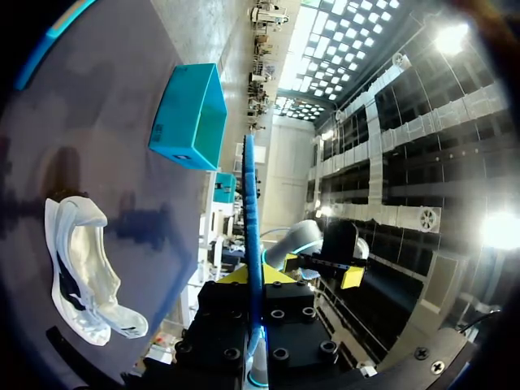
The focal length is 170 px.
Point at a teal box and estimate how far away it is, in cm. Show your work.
Position in the image: (226, 180)
Edges: (223, 202), (226, 173)
Size in pixels = sqrt((226 - 223)**2 + (202 - 173)**2) = 29 px
Physical size ~ 28.1 cm
Depth = focal length * physical size / size in pixels = 170 * 28.1 / 29 = 164.7 cm
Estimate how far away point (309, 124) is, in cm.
764.7
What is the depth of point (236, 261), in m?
4.143
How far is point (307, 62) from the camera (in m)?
4.797
